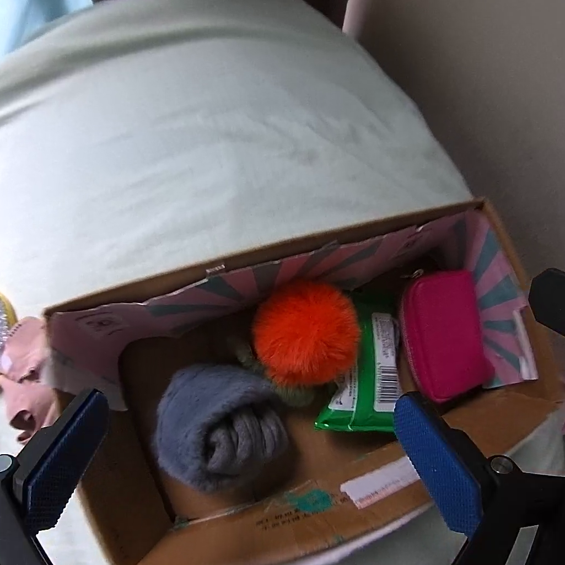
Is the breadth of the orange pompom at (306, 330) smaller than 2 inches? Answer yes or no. no
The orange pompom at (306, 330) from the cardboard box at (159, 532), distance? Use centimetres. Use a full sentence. The real-world distance between the orange pompom at (306, 330) and the cardboard box at (159, 532) is approximately 18.1 centimetres.
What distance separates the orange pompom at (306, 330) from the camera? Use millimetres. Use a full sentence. From where the picture was taken, the orange pompom at (306, 330) is about 202 millimetres away.
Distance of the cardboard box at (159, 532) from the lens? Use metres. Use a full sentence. Relative to the camera, the cardboard box at (159, 532) sits at a depth of 0.199 metres.
